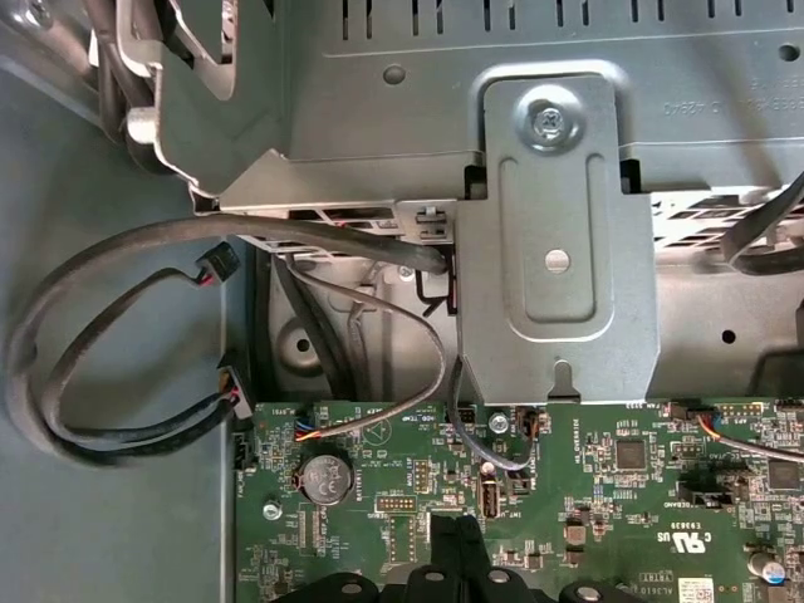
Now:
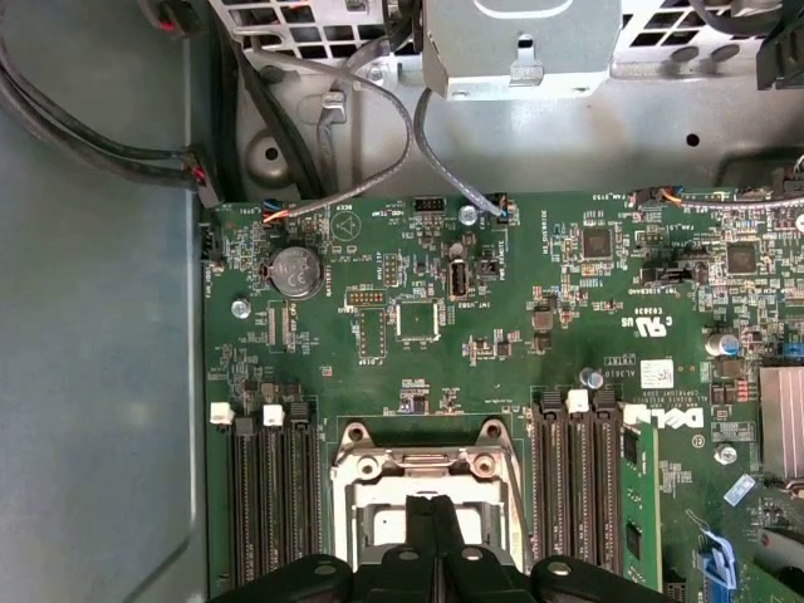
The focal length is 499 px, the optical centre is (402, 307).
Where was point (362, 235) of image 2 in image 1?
[392, 440]
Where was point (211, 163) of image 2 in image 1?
[245, 367]
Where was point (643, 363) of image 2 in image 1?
[681, 581]
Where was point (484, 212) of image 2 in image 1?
[514, 420]
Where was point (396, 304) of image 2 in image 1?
[426, 511]
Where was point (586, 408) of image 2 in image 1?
out of view
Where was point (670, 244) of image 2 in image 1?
[707, 456]
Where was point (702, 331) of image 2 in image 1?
[744, 549]
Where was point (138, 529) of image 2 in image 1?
out of view
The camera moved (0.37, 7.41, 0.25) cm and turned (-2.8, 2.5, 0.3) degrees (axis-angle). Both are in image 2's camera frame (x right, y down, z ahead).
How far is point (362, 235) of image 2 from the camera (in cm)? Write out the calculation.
Match in image 1: (392, 440)
Lens distortion: small
With the camera's turn undone = (392, 440) rotated by (2.8, -2.5, -0.3) degrees = (371, 415)
Disparity in y = 415 − 235 = 180 px
Pixels from centre = 415 − 307 = 108 px
Depth = (focal length × move down − pixels from centre × move ahead) ÷ disparity = (499 × 7.41 − 108 × 0.25) ÷ 180 = (3697.59 − 27) ÷ 180 = 3670.59 ÷ 180 = 20.4 cm
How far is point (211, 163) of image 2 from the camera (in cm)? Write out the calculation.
Match in image 1: (245, 367)
Lens distortion: small
With the camera's turn undone = (245, 367) rotated by (2.8, -2.5, -0.3) degrees = (222, 344)
Disparity in y = 344 − 163 = 181 px
Pixels from centre = 344 − 307 = 37 px
Depth = (focal length × move down − pixels from centre × move ahead) ÷ disparity = (499 × 7.41 − 37 × 0.25) ÷ 181 = (3697.59 − 9.25) ÷ 181 = 3688.34 ÷ 181 = 20.4 cm
